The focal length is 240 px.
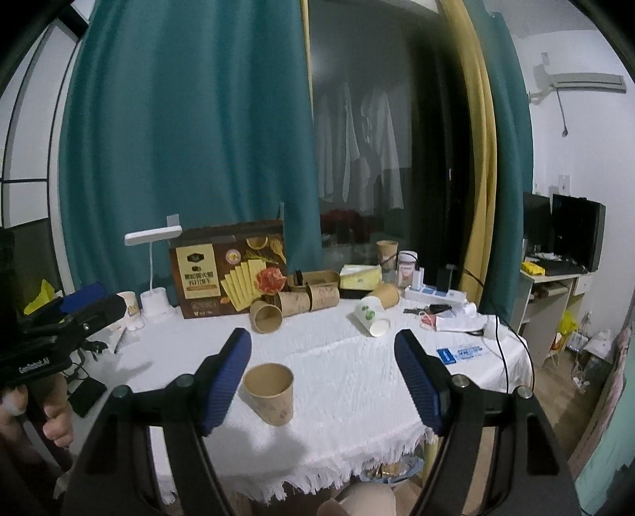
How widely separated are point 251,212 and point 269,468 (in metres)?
0.702

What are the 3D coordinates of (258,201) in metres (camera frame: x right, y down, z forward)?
(-0.201, -0.204, 0.742)

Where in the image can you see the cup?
(270, 393)

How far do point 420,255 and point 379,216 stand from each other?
34.0 cm

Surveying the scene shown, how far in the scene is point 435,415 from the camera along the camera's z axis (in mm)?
64

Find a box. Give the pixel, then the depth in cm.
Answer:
(228,268), 63.6 cm

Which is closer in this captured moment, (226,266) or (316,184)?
(226,266)

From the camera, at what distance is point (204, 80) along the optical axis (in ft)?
1.703

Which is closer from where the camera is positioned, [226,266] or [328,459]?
[328,459]

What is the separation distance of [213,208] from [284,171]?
0.805ft

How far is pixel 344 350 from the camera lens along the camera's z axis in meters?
0.507

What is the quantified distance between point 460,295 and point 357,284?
322 mm

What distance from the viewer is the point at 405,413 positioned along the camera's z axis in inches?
12.91

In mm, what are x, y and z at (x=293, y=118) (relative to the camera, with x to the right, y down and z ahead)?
(-80, -420, 602)

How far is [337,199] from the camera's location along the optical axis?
1221mm

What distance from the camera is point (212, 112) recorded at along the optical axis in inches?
22.59

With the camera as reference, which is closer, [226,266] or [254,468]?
[254,468]

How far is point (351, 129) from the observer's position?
3.761 feet

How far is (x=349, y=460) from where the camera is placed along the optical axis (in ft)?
0.901
